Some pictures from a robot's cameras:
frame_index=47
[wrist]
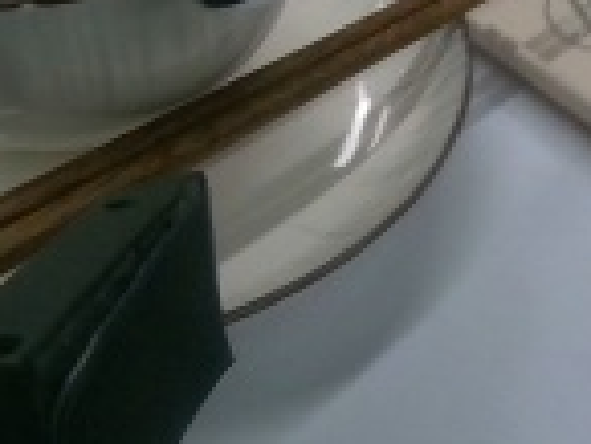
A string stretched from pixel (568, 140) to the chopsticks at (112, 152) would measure 0.123 metres.
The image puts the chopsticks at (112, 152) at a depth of 0.177 metres.
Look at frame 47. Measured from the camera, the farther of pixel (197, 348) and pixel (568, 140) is pixel (568, 140).
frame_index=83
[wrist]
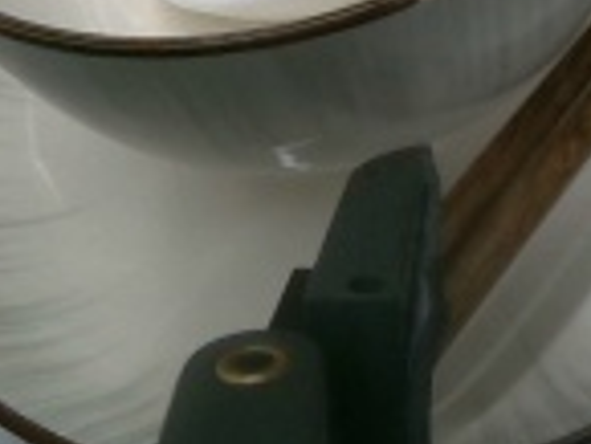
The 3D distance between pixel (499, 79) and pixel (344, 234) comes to 0.047 metres.
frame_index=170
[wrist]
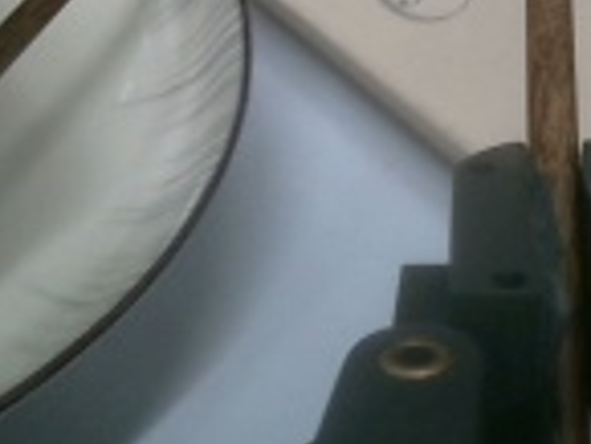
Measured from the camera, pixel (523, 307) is 0.075 metres away.
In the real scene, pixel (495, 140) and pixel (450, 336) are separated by 0.145 metres, point to point.
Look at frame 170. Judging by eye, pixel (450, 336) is 0.073 metres from the camera.
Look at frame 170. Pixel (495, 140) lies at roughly 0.210 metres from the camera.
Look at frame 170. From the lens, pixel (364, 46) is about 0.222 metres away.
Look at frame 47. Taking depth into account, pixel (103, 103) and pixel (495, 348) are 0.096 metres apart.
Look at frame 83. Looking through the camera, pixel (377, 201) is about 0.091 metres away.
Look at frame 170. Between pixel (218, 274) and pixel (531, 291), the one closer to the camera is pixel (531, 291).
